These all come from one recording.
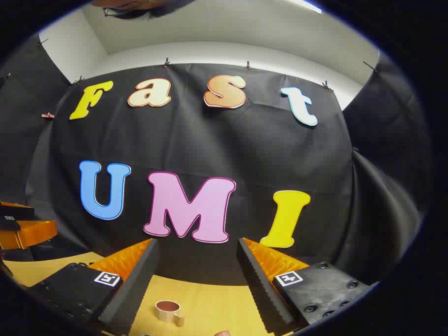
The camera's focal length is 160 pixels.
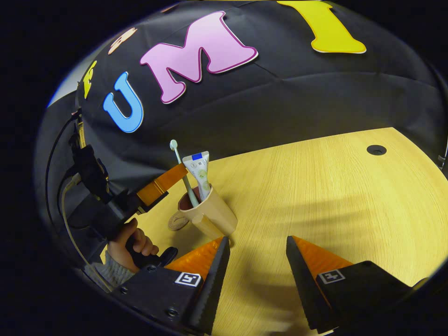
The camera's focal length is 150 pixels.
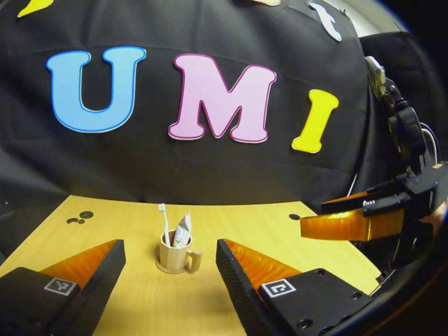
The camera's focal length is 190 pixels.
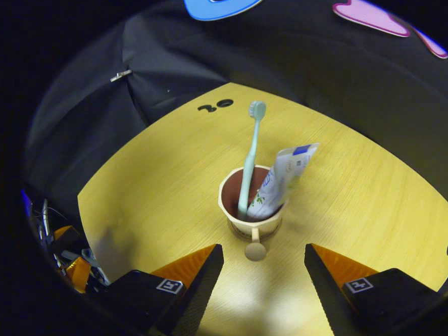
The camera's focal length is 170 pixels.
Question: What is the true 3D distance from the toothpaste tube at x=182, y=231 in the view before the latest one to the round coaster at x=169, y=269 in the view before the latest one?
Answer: 13.1 cm

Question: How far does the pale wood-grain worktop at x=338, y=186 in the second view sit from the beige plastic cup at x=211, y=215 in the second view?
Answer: 24.1 cm

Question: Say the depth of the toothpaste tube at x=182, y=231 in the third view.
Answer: 42.9 cm

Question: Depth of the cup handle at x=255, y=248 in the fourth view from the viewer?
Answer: 13.2 cm

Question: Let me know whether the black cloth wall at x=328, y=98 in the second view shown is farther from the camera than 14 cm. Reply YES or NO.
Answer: YES

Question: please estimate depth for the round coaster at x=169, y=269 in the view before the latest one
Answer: 41.1 cm

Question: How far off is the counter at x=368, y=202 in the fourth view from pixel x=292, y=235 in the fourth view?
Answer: 17.2 cm

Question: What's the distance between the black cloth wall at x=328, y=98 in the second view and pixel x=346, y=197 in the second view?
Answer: 31.8 cm

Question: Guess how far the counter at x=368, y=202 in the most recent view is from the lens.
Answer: 21.4 cm

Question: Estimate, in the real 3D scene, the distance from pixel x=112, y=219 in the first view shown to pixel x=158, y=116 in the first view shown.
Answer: 60.8 cm

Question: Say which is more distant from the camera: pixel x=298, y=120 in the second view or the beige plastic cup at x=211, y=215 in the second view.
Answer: pixel x=298, y=120 in the second view

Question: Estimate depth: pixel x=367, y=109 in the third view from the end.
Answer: 25.7 cm

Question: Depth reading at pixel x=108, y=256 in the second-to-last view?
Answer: 9.8 cm

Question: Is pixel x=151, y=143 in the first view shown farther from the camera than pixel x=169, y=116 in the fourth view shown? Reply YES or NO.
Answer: YES

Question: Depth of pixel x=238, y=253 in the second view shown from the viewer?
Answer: 21.6 cm

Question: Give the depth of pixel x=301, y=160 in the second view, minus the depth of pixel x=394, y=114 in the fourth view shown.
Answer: 19.2 cm

